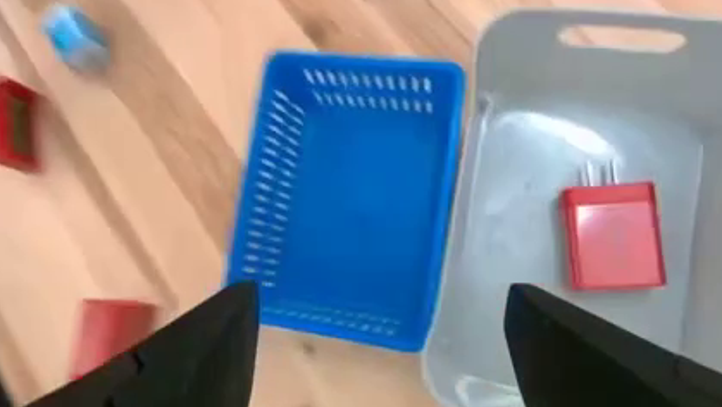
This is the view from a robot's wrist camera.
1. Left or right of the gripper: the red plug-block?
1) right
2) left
1
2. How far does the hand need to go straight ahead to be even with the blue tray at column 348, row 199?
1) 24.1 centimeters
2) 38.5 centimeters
1
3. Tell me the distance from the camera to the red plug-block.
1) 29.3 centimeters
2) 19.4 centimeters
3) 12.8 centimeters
1
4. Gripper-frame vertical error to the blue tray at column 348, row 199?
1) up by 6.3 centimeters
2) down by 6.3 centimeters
2
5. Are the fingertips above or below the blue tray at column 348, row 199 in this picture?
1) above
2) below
2
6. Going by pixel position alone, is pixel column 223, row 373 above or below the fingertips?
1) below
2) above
1
